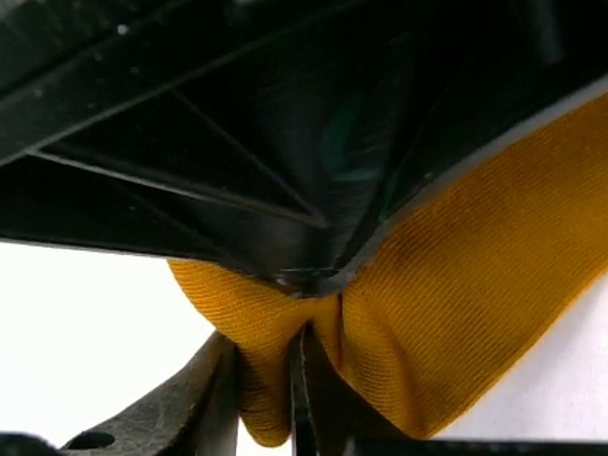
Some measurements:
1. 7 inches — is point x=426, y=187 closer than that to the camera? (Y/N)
Y
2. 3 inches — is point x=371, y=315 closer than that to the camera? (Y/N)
N
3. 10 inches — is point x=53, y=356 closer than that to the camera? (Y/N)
Y
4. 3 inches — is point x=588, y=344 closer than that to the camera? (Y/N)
N
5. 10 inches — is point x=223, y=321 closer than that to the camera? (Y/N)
Y
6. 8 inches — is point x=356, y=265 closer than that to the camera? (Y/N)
Y
